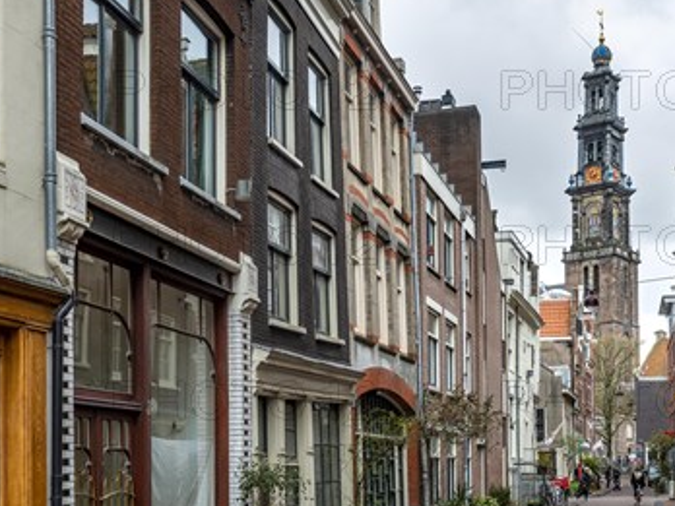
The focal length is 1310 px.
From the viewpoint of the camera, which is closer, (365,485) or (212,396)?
(212,396)

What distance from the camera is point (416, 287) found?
27.1 metres

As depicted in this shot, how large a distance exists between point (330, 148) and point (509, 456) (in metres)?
24.5

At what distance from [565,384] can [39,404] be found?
64865 mm

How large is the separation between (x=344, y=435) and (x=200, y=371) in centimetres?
654

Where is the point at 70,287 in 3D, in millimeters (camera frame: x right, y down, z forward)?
(-2128, 278, 10373)

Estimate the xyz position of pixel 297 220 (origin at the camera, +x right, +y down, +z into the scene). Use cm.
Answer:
(-56, -46, 1839)

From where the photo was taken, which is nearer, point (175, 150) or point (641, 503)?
point (175, 150)

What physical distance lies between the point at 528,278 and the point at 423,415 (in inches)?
1057

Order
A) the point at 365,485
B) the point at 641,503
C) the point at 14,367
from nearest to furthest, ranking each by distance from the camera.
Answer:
the point at 14,367 → the point at 365,485 → the point at 641,503

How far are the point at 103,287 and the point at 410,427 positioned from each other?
42.5 ft

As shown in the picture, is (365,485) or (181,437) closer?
(181,437)

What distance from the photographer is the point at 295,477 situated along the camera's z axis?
1707cm

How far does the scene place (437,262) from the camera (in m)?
30.2

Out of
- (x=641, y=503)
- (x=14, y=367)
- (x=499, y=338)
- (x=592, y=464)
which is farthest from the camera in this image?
(x=592, y=464)

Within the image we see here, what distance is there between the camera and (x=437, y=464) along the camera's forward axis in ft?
95.4

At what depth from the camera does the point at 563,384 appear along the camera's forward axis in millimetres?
70395

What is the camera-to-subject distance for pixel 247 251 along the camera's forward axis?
15253mm

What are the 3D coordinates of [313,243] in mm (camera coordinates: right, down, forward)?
(-360, -143, 19358)

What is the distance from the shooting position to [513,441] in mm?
45416

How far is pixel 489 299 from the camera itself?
129 feet

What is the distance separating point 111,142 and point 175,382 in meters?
2.95

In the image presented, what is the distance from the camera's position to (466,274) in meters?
34.4
